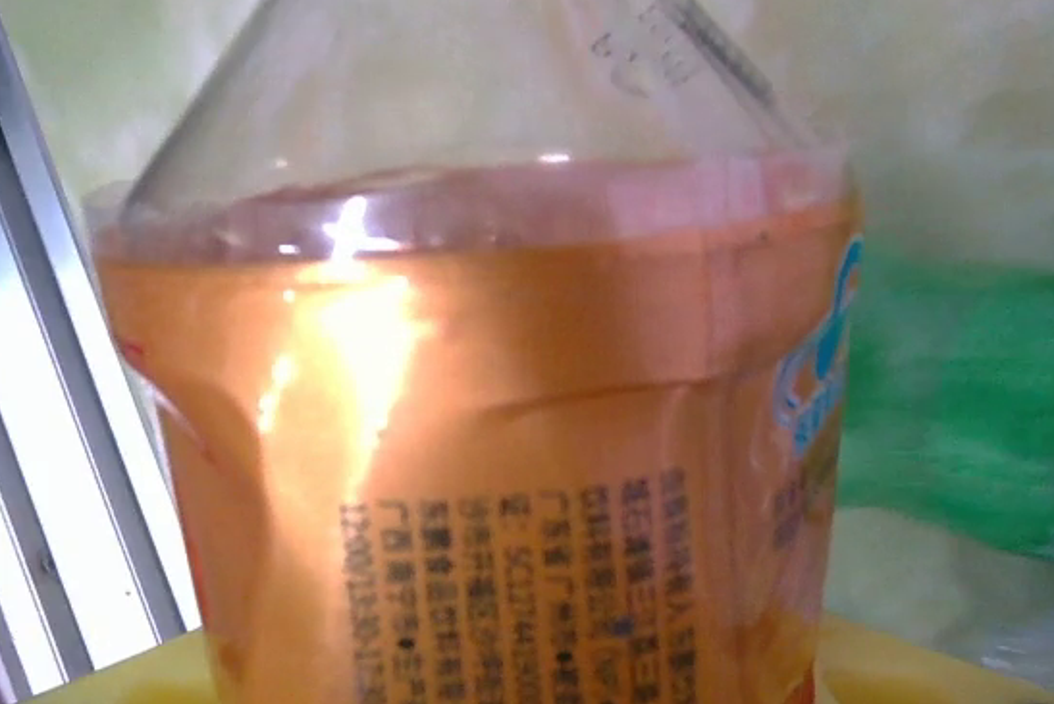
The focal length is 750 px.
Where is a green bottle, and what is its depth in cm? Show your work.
Pixel: (987, 375)
Edges: (977, 536), (1013, 270)
Apparent span = √((1013 - 977)² + (536 - 270)²) = 268 px
Real span ≈ 5.4 cm
Depth = focal length × real span / apparent span = 750 × 5.4 / 268 = 15.1 cm
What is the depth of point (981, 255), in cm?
19.2
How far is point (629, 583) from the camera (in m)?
0.056
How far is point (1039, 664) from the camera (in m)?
0.191
